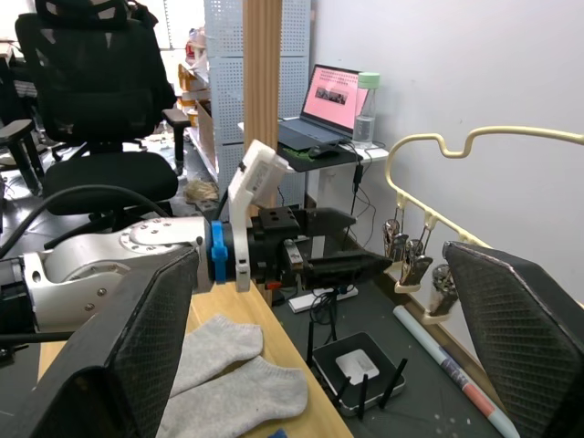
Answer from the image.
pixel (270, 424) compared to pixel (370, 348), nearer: pixel (270, 424)
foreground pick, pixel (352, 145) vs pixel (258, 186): pixel (258, 186)
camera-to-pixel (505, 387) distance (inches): 3.1
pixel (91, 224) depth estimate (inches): 62.9
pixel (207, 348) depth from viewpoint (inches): 17.9
